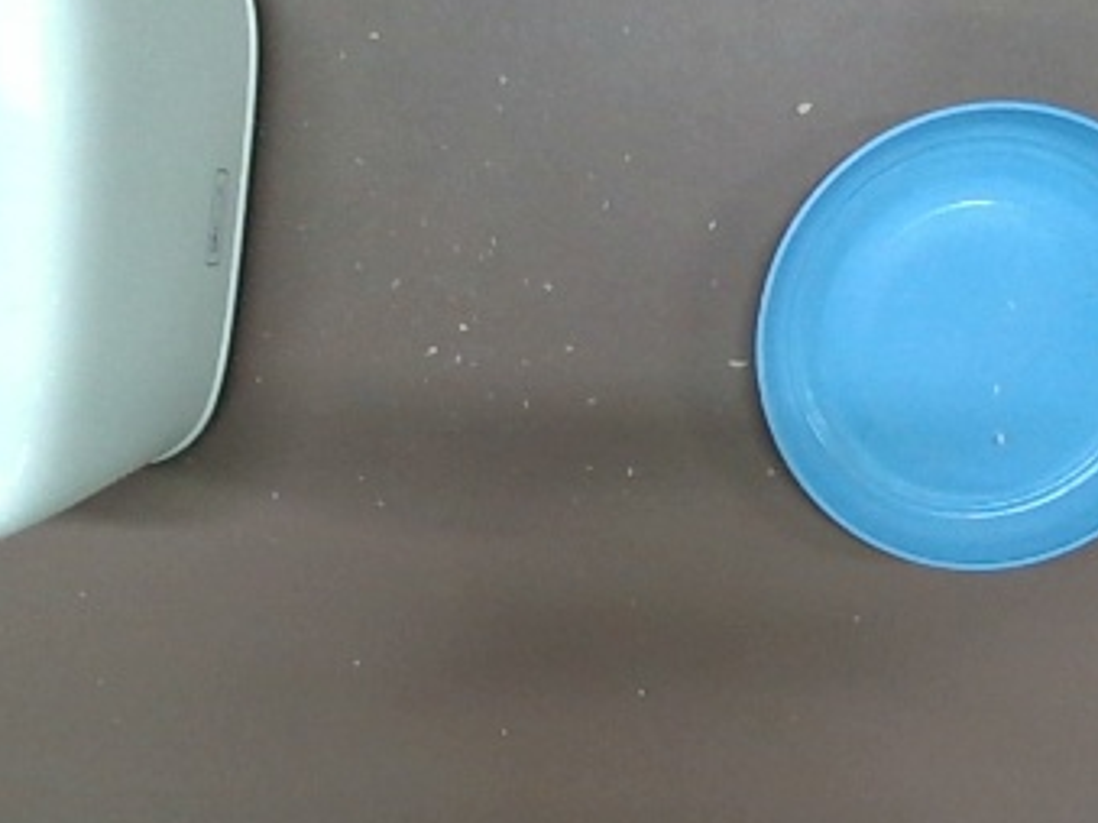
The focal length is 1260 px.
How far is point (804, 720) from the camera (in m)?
0.599
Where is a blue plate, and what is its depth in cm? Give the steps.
Pixel: (992, 322)
Edges: (991, 105), (991, 568)
Span in pixels = 568 - 105 = 463 px
Real span ≈ 19.8 cm
Depth = focal length × real span / span in pixels = 1260 × 19.8 / 463 = 53.9 cm
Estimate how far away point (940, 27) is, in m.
0.517
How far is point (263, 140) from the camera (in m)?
0.518
